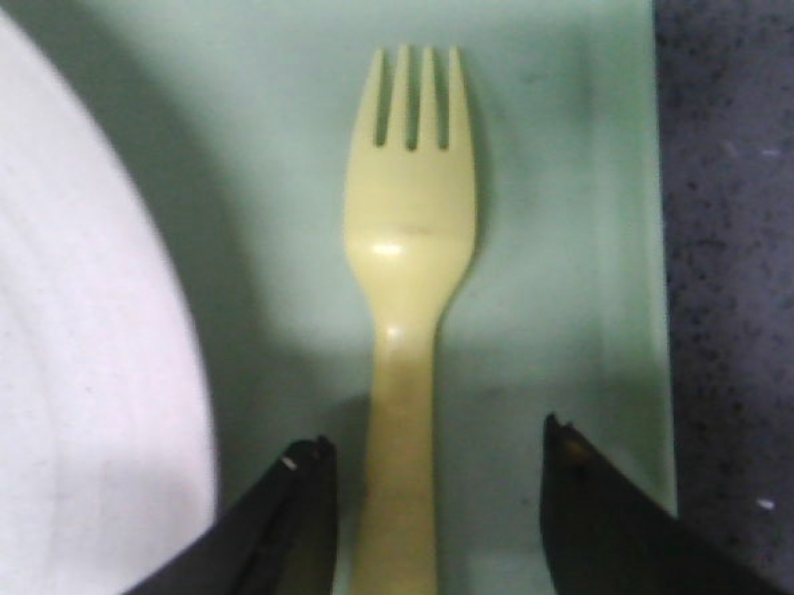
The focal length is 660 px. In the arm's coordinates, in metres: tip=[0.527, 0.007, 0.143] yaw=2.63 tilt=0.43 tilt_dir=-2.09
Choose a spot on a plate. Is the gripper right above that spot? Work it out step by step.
Plate: pixel (108, 487)
Where the gripper would land: (439, 474)
Offset right in the picture ≈ -0.062 m
Offset up in the picture ≈ 0.000 m
Picture right, in the arm's axes = (cos(yaw), sin(yaw)) = (cos(2.63), sin(2.63)) = (-0.872, 0.490)
Picture up, in the arm's axes = (-sin(yaw), cos(yaw)) = (-0.490, -0.872)
Move = offset right × picture right + offset up × picture up = -0.062 × (-0.872, 0.490) + 0.000 × (-0.490, -0.872) = (0.054, -0.030) m
Target = tip + move = (0.527, 0.007) + (0.054, -0.030) = (0.581, -0.023) m
Length of the move = √(0.054² + (-0.030)²) = 0.062 m
Lined up (within 0.02 m)? 0.062 ≥ 0.02, so no
